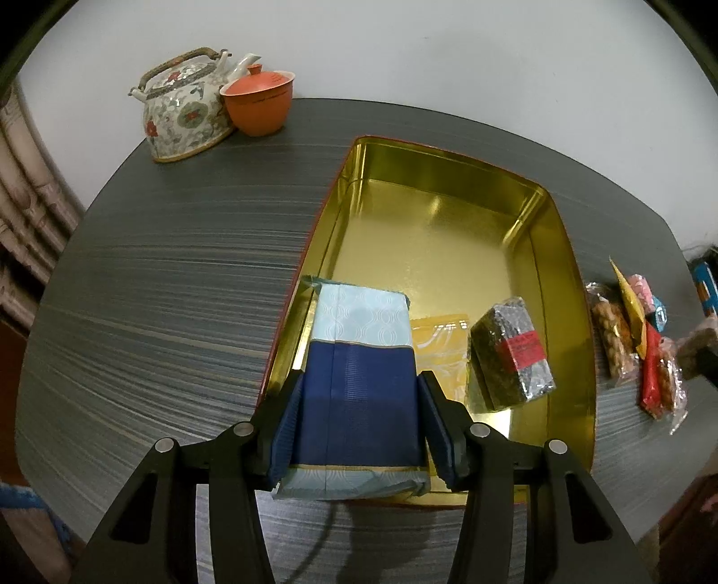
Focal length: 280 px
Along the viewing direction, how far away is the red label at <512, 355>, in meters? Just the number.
0.130
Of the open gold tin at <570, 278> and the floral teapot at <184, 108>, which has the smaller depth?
open gold tin
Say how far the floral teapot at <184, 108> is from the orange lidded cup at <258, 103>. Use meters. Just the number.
0.089
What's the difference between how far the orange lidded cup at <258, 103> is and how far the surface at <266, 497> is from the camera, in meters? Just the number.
0.099
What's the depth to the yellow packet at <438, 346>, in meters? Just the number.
0.147
